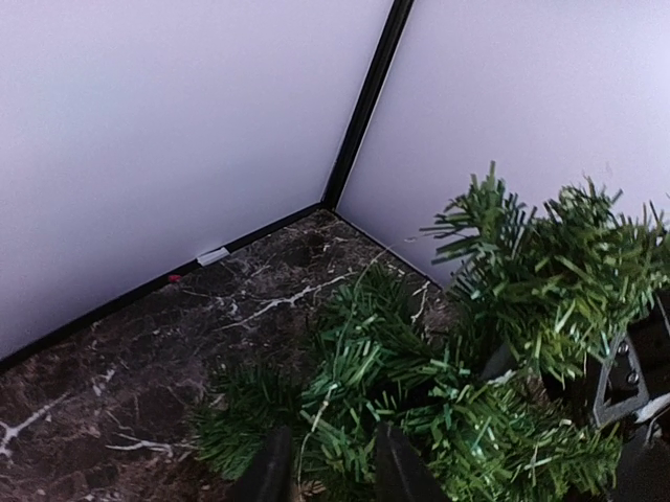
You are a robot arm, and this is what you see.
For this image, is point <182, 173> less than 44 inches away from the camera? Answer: Yes
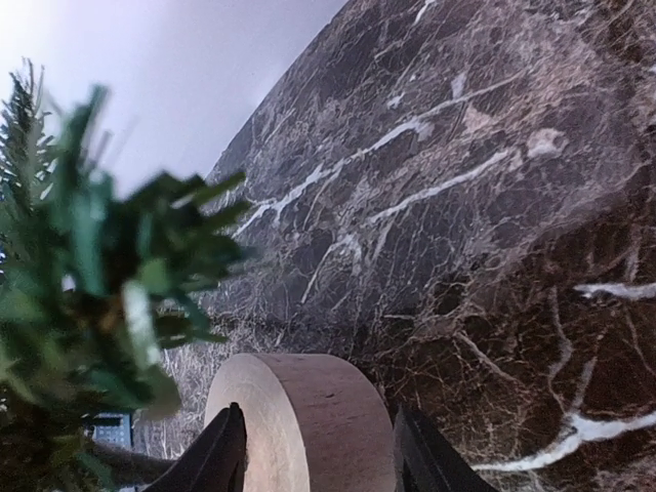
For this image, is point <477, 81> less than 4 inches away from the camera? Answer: No
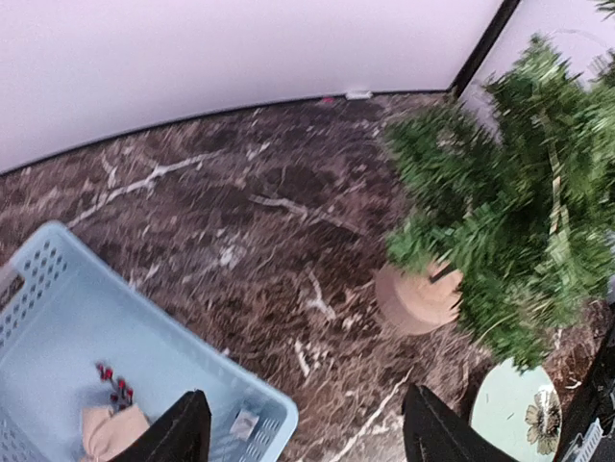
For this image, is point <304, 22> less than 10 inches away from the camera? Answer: No
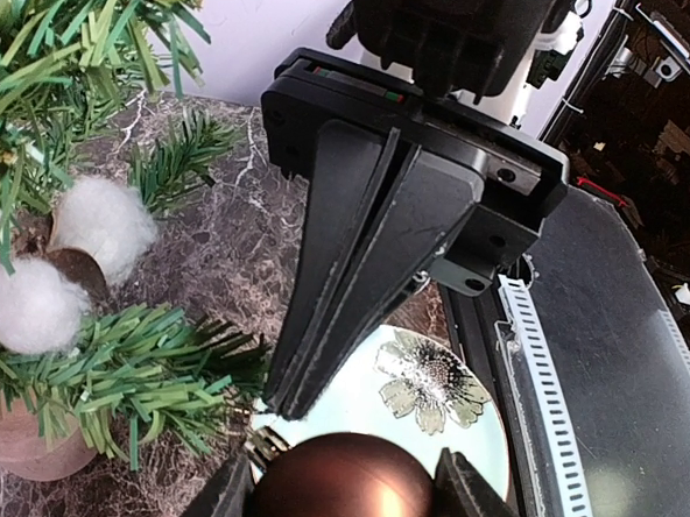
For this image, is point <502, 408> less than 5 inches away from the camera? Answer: No
